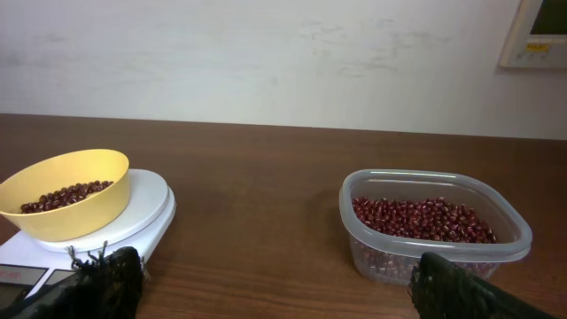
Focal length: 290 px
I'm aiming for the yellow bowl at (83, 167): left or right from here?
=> Left
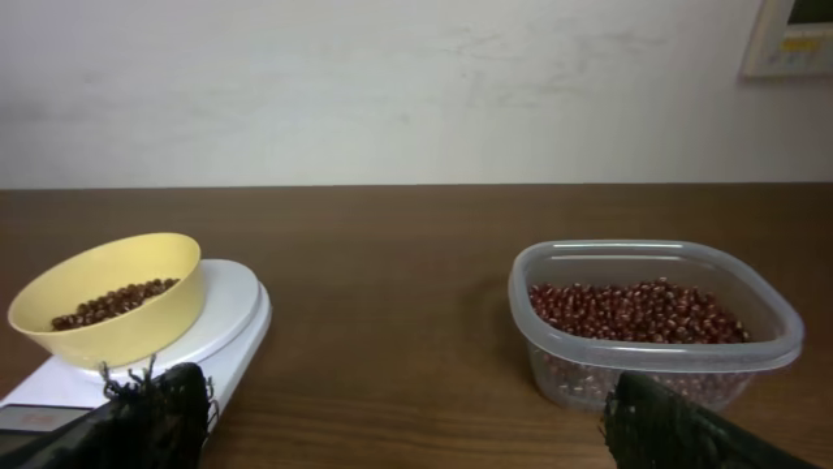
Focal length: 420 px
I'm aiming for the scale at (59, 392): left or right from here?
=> Left
